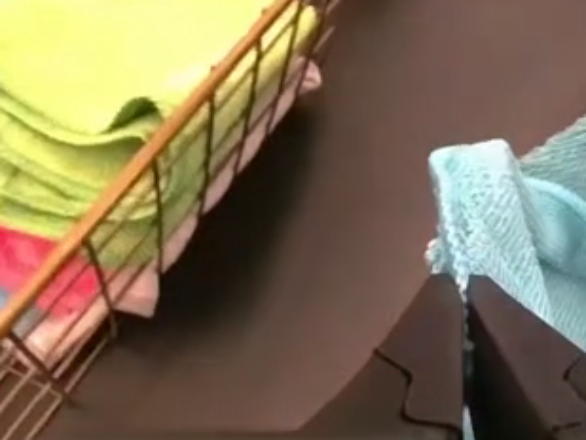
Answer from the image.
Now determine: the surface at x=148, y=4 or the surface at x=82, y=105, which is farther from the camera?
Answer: surface at x=148, y=4
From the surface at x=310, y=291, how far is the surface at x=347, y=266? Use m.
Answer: 0.021
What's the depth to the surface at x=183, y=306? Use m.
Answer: 0.278
